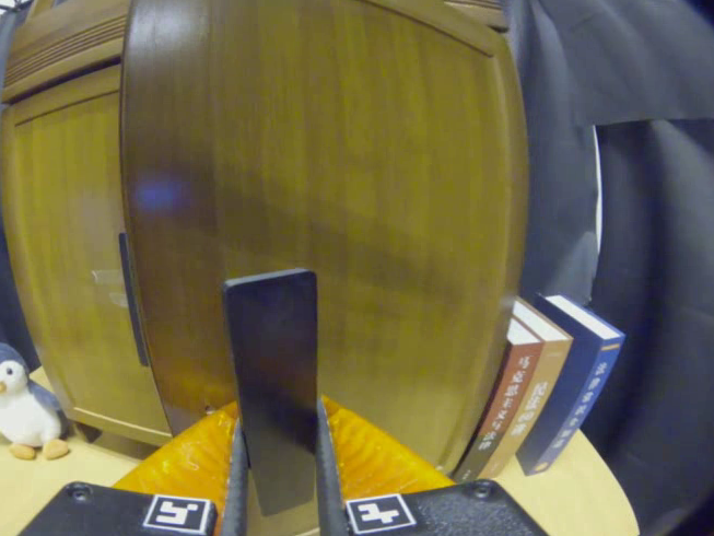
How far back from point (234, 513) is point (513, 352) along the optical axis in m?
About 0.293 m
From the camera, how far is point (79, 405) in m?
About 0.354 m
If I'm looking through this camera, how far away is point (157, 165) in m?
About 0.111 m
Is point (202, 10) at a shallower depth than point (61, 135)?
Yes
Let me know the depth of point (83, 259). Use m.
About 0.281 m
